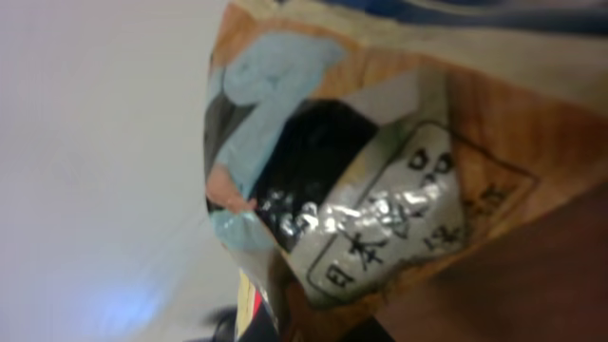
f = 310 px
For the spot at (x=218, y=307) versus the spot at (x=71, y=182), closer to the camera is the spot at (x=71, y=182).
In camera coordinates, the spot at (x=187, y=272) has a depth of 350 mm.
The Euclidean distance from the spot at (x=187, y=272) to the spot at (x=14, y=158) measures 197 mm.
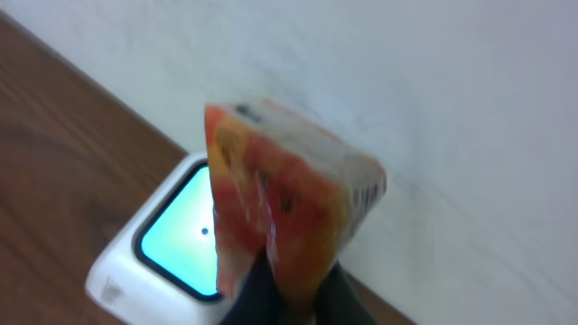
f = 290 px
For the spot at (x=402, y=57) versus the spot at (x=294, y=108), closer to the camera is the spot at (x=402, y=57).
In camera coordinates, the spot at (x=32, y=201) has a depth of 223 mm.
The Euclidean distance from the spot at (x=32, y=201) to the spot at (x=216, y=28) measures 193 mm.
